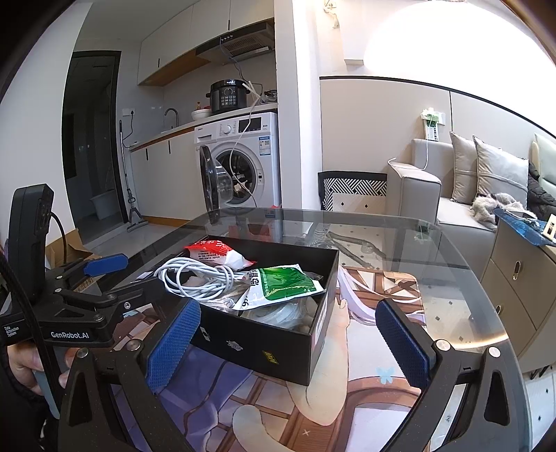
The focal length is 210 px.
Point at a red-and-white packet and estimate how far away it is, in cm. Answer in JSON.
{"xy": [207, 251], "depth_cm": 22.7}
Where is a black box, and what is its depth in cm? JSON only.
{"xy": [271, 350], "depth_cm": 14.4}
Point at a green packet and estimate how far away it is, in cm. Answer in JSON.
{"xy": [275, 284], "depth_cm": 16.6}
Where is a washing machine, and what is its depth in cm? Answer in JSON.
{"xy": [253, 168], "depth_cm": 122.0}
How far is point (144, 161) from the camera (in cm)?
168.9
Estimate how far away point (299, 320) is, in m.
0.168
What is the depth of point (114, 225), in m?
1.890
